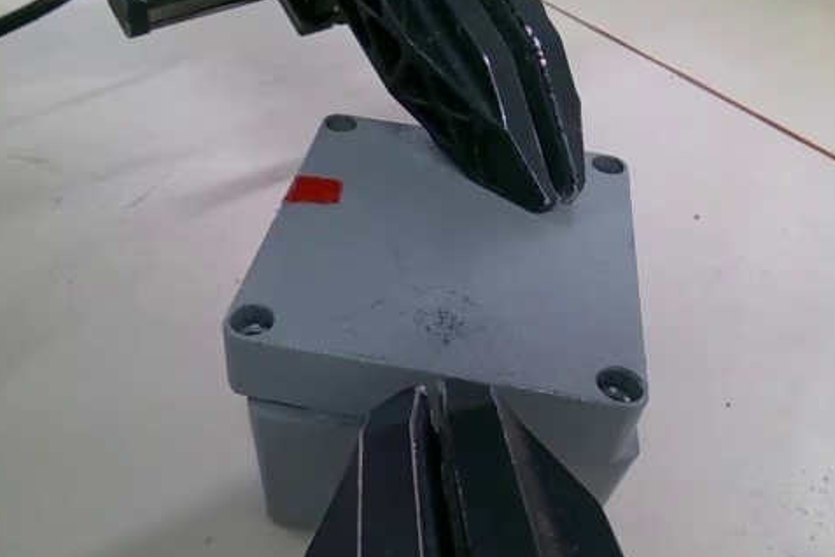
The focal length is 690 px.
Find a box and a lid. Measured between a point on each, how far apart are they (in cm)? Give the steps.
Box: pixel (307, 459), depth ≈ 12.5 cm
Lid: pixel (440, 282), depth ≈ 11.9 cm
Offset in the image plane ≈ 4.0 cm
Depth offset = 12.5 - 11.9 = 0.6 cm
Distance = √(offset in the image plane² + depth offset²) = √(4.0² + 0.6²) = 4.0 cm
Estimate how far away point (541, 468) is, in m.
0.078
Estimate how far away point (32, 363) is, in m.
0.179
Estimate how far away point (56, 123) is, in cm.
25.3
